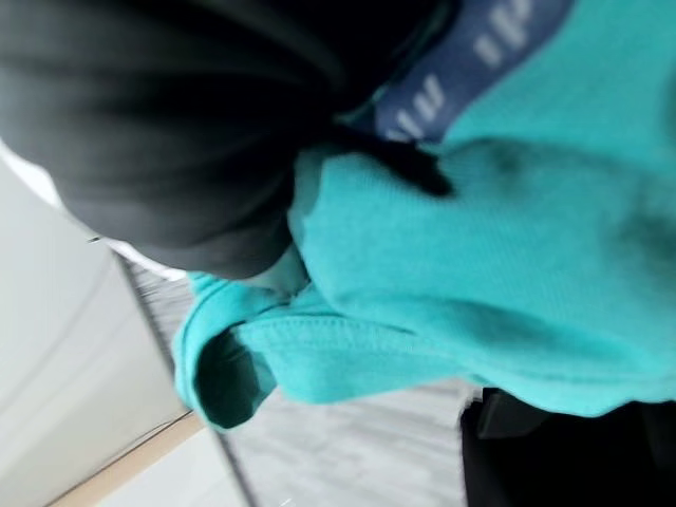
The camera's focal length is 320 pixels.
Operator: dist the spot at (177, 137) to the spot at (533, 142) in millimeters? No need to be exact. Just the number.
Robot: 76
Operator: Tell me how far into the scene the spot at (631, 41) sits, measured from the camera. (Unit: millimeters) No need to be exact. Just the number.
Robot: 55
Operator: What's the range from the camera to the spot at (533, 142) in millimeters? No need to be exact. Just the number.
Robot: 70
Operator: What depth would a depth sensor at the camera report for the spot at (578, 189) in millimeters? No need to be exact. Just the number.
Robot: 68
Operator: what depth is the spot at (531, 186) at
(Unit: millimeters) No need to be exact. Just the number.
Robot: 70
Operator: How far does the spot at (635, 131) lie from the point of view of this shot in millimeters? No need to be exact. Just the number.
Robot: 62
